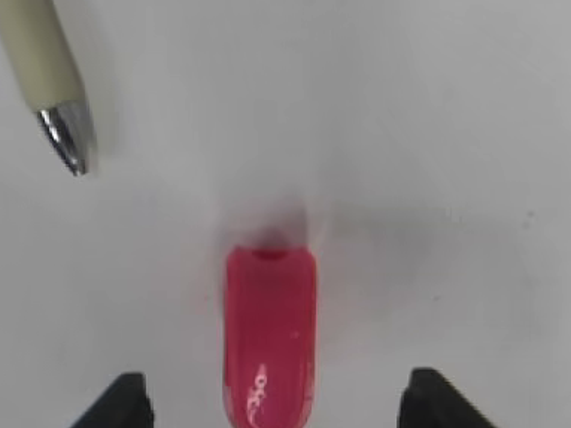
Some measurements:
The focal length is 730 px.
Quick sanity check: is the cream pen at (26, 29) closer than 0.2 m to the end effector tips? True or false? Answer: true
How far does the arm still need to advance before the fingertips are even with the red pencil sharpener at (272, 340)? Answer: 2.8 cm
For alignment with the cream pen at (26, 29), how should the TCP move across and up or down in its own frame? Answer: 4.9 cm left, 5.0 cm up
